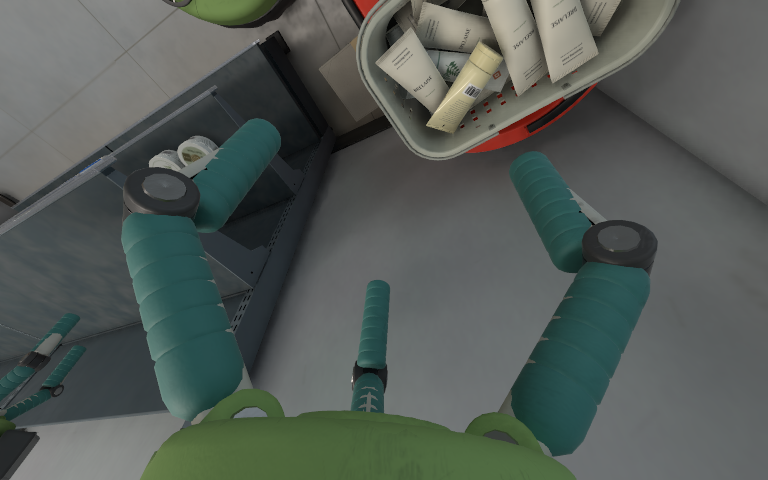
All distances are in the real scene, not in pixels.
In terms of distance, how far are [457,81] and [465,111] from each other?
0.183 ft

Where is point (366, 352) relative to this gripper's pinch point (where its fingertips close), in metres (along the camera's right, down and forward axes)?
(-0.011, 0.068, 0.006)

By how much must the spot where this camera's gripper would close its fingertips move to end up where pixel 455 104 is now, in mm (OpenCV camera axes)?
(116, -209, 341)

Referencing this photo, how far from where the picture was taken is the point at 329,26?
3.505 feet

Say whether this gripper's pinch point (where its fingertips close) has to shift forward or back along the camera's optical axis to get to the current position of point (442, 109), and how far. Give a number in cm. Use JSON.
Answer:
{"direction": "forward", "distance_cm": 34.9}

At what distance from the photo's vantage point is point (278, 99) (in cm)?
110.0

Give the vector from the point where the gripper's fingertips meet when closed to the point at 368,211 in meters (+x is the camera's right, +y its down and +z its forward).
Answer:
(-0.047, -0.069, 0.698)

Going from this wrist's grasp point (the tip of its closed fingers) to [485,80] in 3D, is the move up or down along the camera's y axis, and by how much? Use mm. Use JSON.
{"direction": "up", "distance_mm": 234}

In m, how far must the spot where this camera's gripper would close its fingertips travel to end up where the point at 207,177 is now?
0.07

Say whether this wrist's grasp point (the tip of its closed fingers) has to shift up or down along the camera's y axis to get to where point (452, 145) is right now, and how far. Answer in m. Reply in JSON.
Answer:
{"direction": "up", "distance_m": 0.159}

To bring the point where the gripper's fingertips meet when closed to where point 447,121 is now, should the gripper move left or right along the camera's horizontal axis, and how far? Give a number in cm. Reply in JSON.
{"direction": "right", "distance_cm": 11.0}

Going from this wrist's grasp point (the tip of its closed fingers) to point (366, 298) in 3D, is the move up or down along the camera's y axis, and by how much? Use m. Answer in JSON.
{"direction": "down", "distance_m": 0.047}

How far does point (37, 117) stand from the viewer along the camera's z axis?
1.38 metres

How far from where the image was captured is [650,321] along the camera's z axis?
0.36m

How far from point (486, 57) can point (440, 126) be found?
0.405 ft

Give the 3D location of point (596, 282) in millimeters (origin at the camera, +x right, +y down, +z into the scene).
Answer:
(47, 9, 63)

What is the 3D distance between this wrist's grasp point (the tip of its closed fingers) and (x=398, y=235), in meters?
0.57

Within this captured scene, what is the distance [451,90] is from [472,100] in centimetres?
4.1

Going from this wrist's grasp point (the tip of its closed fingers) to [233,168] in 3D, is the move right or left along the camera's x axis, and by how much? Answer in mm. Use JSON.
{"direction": "left", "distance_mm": 45}

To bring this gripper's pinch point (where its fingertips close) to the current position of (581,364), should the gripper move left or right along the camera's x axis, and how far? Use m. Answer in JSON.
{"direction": "right", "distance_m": 0.036}
